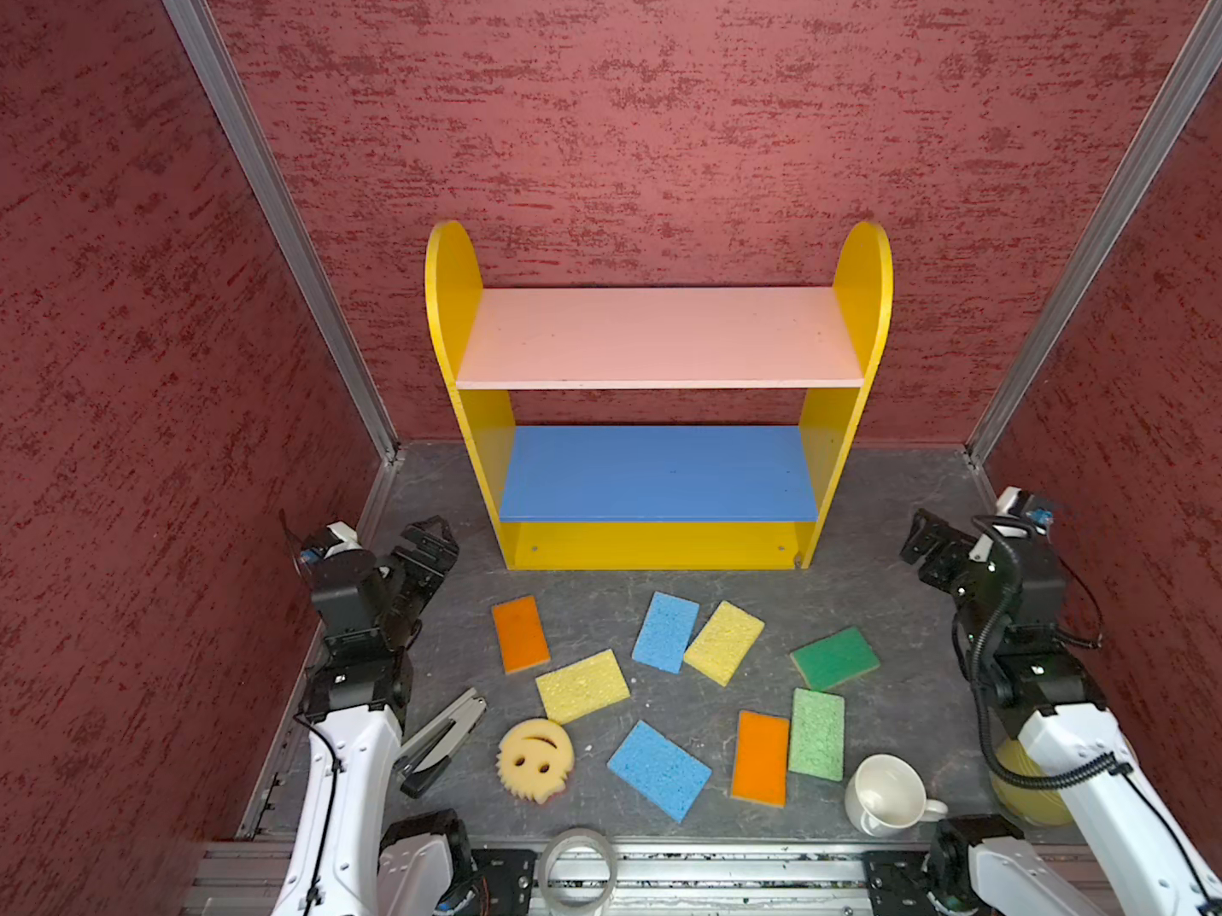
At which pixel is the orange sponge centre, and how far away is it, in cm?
(761, 749), 85.0 cm
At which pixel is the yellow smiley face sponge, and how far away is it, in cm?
(539, 748), 82.7 cm
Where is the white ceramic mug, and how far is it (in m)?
(883, 791), 0.817 m
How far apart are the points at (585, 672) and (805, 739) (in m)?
0.33
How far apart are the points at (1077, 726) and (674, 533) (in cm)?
67.6
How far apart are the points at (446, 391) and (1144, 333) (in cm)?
95.0
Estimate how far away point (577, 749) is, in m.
0.86
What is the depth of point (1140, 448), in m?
0.87
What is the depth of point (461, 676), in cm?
92.7
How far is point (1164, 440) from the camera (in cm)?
82.8
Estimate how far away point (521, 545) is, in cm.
106.7
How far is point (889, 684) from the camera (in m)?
0.93
